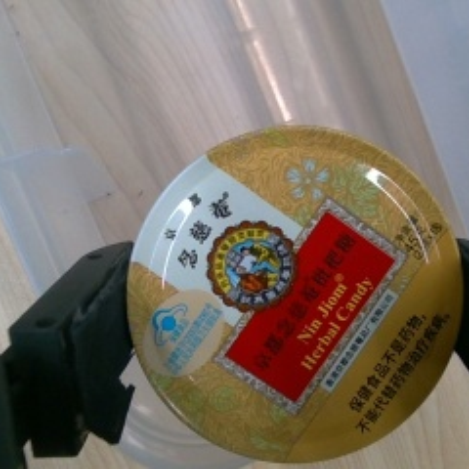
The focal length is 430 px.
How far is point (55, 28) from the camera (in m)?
0.20
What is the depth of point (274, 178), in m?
0.08
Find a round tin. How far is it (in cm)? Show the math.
Location: (298, 280)
Endpoints: (129, 294), (462, 294)
Apparent size = 462 − 129 = 333 px
True size ≈ 6.6 cm
Distance from the camera = focal length × true size / apparent size = 430 × 6.6 / 333 = 8.5 cm
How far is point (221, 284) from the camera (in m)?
0.08
